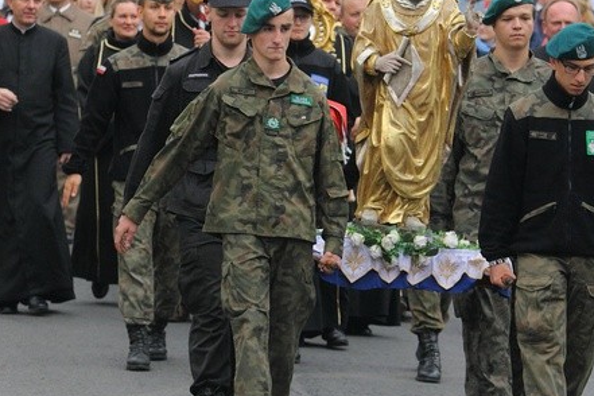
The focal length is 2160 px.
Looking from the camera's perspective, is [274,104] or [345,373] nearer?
[274,104]

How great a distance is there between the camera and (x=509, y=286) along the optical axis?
29.4ft

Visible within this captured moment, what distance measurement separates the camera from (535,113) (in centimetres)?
881

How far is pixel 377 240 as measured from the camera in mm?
11063

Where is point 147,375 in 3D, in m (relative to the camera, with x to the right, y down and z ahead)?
(-0.78, 0.92, 11.26)

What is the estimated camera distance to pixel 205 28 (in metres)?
13.6

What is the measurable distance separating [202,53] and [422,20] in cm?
261

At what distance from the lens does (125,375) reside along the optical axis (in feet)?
36.8

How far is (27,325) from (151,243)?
53.8 inches

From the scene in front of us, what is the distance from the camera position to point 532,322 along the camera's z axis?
8.72m

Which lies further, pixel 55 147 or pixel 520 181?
pixel 55 147

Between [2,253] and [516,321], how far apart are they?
513 cm

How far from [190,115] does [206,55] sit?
2.32 feet

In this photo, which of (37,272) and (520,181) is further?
(37,272)

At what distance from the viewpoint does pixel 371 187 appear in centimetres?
1229

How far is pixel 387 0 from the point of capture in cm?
1201

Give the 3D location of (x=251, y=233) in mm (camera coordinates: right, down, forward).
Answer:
(-185, 144, 8760)

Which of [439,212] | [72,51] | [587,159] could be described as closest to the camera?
[587,159]

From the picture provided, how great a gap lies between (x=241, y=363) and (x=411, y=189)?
365cm

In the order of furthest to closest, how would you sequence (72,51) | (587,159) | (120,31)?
(72,51) > (120,31) > (587,159)

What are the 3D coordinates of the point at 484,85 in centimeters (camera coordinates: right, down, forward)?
(89, -53, 1030)

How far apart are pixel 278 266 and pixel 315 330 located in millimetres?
3765

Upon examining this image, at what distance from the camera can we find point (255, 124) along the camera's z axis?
28.9 feet
